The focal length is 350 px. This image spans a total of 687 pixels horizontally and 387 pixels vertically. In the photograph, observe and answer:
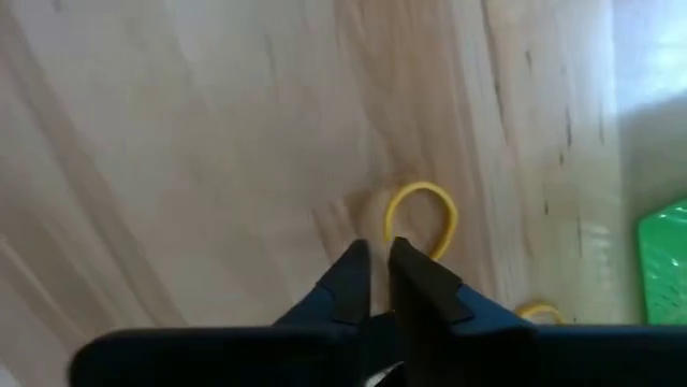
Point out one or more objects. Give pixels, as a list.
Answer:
- yellow rubber band (422,218)

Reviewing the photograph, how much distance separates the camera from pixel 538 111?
12.1 cm

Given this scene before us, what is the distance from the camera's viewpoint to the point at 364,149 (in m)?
0.11

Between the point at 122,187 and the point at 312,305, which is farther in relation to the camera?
the point at 122,187

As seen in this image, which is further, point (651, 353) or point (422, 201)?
point (422, 201)

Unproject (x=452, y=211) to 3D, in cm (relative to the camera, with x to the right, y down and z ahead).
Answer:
(3.6, 0.6, 12.2)

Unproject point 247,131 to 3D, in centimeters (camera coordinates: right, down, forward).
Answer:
(-3.1, -1.8, 10.3)

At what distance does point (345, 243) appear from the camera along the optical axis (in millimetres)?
119

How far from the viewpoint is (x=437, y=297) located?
67 millimetres

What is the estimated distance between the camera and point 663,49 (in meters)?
0.12

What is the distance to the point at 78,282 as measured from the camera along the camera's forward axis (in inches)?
4.13

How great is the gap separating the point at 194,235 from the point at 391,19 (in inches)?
3.50

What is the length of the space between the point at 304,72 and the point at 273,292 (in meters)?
0.07

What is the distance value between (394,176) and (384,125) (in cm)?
1.7

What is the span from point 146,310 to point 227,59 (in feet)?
0.27

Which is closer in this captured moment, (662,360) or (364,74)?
(662,360)

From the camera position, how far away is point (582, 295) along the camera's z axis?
0.484 feet

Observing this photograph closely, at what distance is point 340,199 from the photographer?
0.12 meters
